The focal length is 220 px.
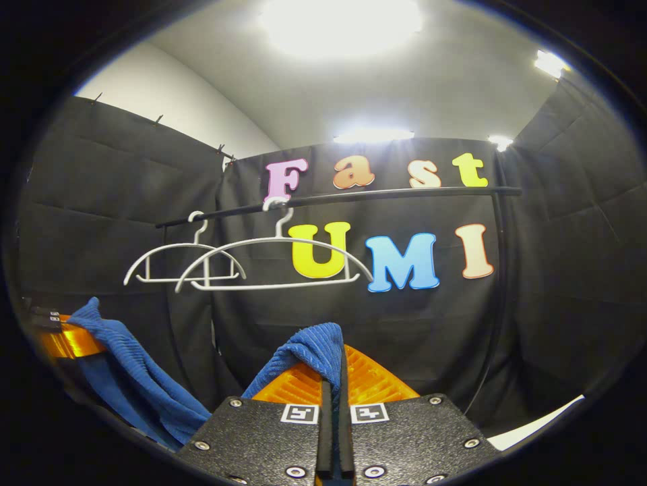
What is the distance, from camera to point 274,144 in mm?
2706

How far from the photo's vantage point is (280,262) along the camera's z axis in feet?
3.401

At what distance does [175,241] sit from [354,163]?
1.032 meters

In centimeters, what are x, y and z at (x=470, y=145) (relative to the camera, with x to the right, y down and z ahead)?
(86.4, -67.4, 94.2)

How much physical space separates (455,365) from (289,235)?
1105mm

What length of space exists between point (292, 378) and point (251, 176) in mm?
1307

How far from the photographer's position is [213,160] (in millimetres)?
1211

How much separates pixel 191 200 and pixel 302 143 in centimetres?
226.0

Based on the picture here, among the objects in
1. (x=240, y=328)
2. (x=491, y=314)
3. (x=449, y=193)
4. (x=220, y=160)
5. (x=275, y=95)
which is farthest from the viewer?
(x=275, y=95)

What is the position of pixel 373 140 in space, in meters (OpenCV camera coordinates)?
(0.279, -0.676, 1.100)

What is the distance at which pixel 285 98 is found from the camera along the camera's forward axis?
1.860 metres

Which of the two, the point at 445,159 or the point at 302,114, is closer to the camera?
the point at 445,159

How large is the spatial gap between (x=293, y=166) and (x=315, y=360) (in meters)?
1.211

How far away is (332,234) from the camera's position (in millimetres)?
1034

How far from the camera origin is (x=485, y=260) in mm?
794

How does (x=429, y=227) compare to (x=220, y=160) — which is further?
(x=220, y=160)

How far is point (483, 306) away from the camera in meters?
0.747

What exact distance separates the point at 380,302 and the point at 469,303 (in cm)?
42.3

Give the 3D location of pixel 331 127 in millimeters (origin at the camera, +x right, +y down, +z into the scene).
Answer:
(88, -1694, 2432)

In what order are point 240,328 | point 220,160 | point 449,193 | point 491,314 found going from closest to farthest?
point 449,193, point 491,314, point 240,328, point 220,160

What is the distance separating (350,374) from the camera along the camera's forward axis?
0.097m

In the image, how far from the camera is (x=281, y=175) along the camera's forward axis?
3.811 feet

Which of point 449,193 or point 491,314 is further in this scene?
point 491,314
